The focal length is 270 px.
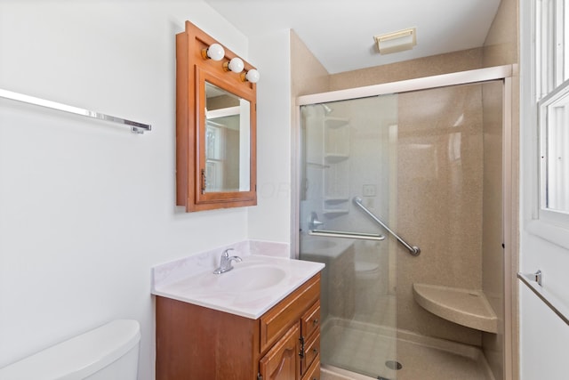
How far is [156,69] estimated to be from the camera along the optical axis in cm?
125

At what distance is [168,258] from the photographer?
1.30 meters

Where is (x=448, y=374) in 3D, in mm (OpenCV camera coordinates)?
(1132, 1270, 1863)

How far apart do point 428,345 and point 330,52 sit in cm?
247

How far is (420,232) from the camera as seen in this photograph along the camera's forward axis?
219 centimetres

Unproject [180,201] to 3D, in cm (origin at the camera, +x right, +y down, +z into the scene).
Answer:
(-51, 6, 132)

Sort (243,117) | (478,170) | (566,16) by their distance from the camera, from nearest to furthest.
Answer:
(566,16) < (243,117) < (478,170)

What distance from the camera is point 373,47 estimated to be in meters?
2.08

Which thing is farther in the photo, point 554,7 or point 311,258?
point 311,258

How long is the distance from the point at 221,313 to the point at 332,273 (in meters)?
1.03

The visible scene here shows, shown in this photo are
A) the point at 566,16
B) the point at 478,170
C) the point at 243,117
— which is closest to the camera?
the point at 566,16

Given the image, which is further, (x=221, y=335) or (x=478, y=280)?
(x=478, y=280)

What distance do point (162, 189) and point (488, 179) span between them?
2003 mm

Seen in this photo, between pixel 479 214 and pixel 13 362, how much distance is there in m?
2.57

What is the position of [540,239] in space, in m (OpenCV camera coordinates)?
(1.09, 0.21, 1.15)

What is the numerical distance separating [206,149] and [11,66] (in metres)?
0.75

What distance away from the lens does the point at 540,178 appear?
3.79 ft

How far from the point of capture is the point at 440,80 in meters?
1.57

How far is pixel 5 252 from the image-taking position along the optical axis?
78cm

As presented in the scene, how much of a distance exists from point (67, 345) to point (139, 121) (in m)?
0.86

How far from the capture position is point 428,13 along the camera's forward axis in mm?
1673

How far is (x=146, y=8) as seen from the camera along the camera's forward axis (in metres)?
1.21

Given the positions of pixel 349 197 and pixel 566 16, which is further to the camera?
pixel 349 197
